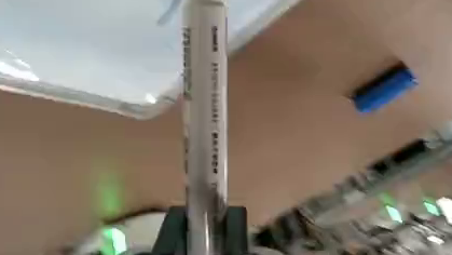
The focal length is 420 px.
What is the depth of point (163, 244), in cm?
12.0
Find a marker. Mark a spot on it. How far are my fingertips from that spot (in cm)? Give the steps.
Where the fingertips would meet: pixel (208, 228), depth ≈ 15.6 cm
Marker: pixel (207, 107), depth ≈ 13.8 cm
Ahead = object depth - fingertip depth = 13.8 - 15.6 = -1.8 cm
Right of the fingertips ≈ 0.1 cm
Down from the fingertips ≈ -4.6 cm
Straight-line distance = sqrt(ahead^2 + right^2 + down^2) = sqrt((-1.8)^2 + 0.1^2 + (-4.6)^2) = 4.9 cm
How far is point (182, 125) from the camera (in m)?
0.57
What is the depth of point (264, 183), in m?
0.93
